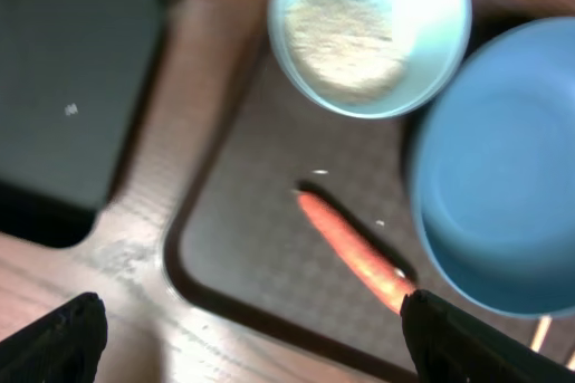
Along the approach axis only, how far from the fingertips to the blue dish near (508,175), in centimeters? 18.9
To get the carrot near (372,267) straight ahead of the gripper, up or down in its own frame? down
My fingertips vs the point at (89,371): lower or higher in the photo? higher
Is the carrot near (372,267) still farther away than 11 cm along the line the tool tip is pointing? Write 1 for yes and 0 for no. 1
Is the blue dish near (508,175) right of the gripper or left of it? right
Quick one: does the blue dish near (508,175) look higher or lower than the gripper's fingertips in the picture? higher
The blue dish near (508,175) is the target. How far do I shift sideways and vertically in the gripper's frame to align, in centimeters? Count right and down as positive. [20.5, 4.9]
